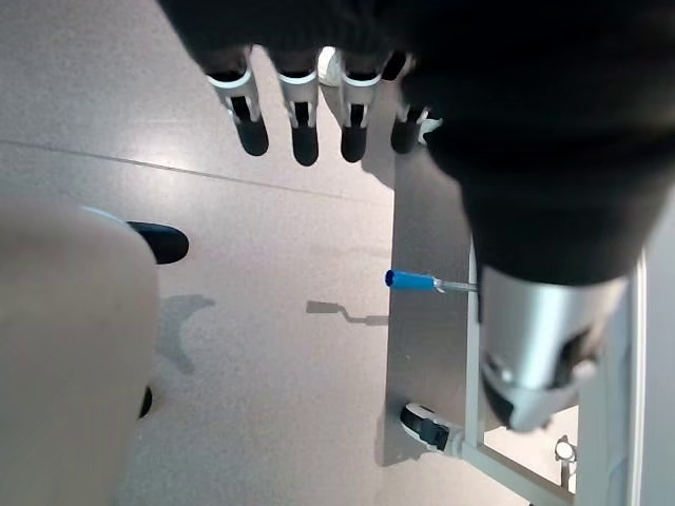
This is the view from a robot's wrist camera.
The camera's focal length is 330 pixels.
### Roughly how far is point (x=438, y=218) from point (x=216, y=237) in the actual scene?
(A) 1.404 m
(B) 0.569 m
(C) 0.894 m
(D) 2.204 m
(B)

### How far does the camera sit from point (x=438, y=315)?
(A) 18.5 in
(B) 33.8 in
(B)

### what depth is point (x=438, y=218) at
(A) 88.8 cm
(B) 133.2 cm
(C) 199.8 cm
(A)

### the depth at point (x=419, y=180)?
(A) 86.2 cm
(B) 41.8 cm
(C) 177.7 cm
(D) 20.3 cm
(A)

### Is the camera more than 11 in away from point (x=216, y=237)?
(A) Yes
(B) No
(A)

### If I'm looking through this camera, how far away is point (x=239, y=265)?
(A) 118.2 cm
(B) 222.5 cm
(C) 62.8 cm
(C)

